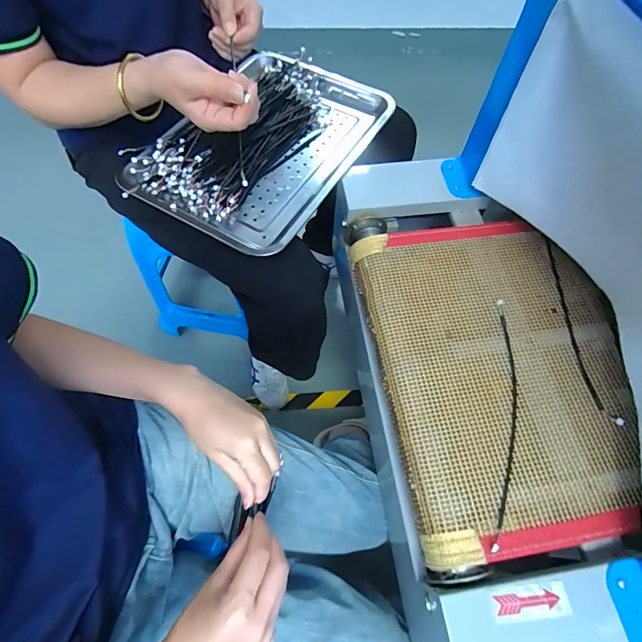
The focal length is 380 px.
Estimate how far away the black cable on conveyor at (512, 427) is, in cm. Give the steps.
Endpoints: (503, 300), (498, 553)
Physical size ≈ 28.3 cm
Size in the image = √((503 - 498)² + (553 - 300)²) = 253 px
Depth = focal length × physical size / size in the image = 380 × 28.3 / 253 = 42.5 cm
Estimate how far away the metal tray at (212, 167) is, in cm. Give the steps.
Endpoints: (116, 179), (394, 102)
Physical size ≈ 45.6 cm
Size in the image = √((394 - 116)² + (179 - 102)²) = 288 px
Depth = focal length × physical size / size in the image = 380 × 45.6 / 288 = 60.2 cm
